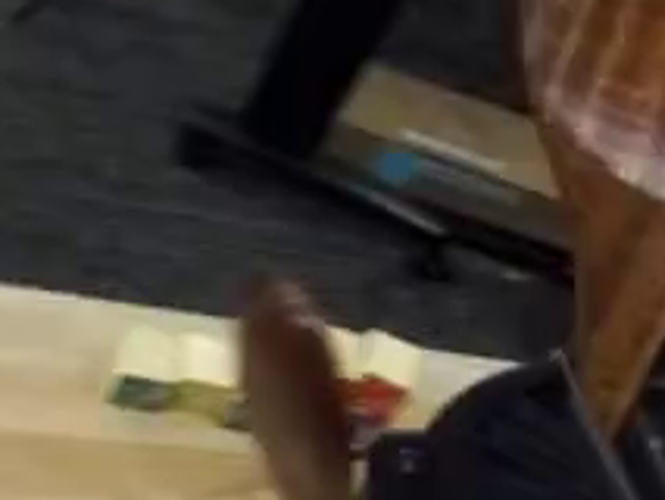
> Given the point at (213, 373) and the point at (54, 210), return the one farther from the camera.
The point at (54, 210) lies farther out.
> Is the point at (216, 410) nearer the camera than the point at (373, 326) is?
Yes.
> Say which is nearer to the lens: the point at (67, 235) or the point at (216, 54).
The point at (67, 235).
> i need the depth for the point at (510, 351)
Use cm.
209 cm from the camera.
